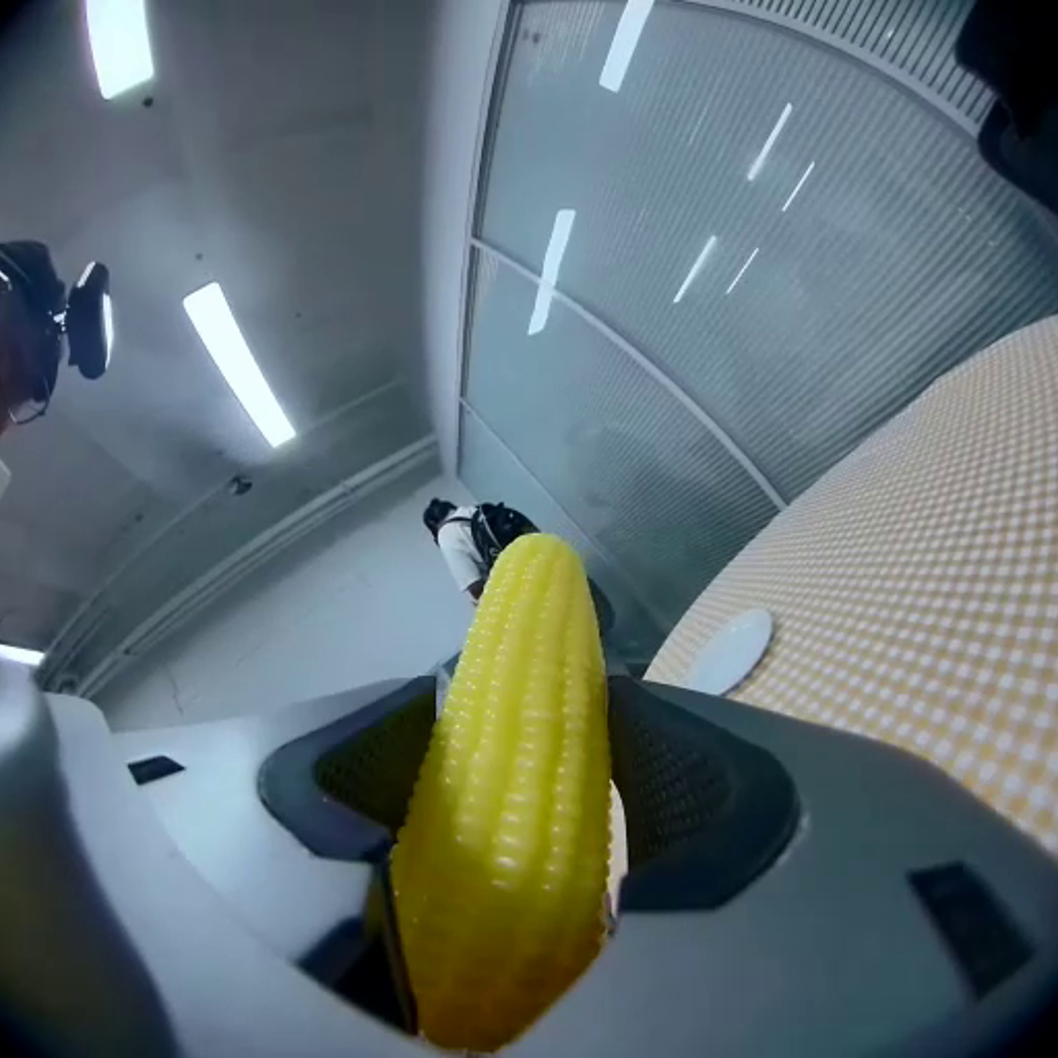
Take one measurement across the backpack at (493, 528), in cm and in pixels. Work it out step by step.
True size ≈ 26.2 cm
Endpoints: (475, 544), (514, 511)
Size in the image = sqrt((514 - 475)^2 + (544 - 511)^2) = 51 px
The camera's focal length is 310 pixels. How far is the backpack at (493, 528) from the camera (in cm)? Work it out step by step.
Depth = focal length * true size / size in the image = 310 * 26.2 / 51 = 159.3 cm
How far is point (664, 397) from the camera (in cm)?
100.5
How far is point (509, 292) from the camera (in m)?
1.23
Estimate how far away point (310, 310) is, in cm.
191.8
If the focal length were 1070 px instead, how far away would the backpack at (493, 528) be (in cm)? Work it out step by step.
Depth = focal length * true size / size in the image = 1070 * 26.2 / 51 = 549.7 cm
